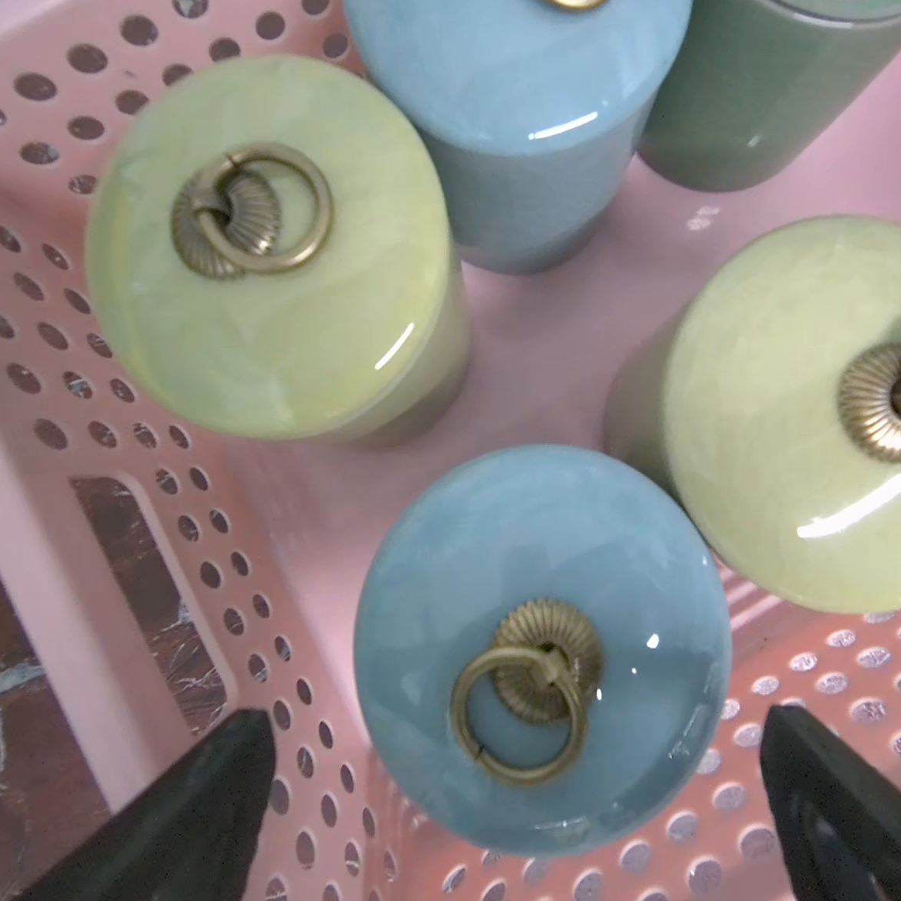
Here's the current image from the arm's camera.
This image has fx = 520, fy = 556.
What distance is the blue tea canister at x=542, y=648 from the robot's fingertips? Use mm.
~14 mm
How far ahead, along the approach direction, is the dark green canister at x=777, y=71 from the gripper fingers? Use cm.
~9.9 cm
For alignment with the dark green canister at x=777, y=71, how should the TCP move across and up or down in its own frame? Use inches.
2.7 in to the right; 4.2 in up
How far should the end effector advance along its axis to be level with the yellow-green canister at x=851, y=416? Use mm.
~29 mm
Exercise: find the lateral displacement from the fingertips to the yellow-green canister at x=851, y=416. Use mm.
65 mm to the right
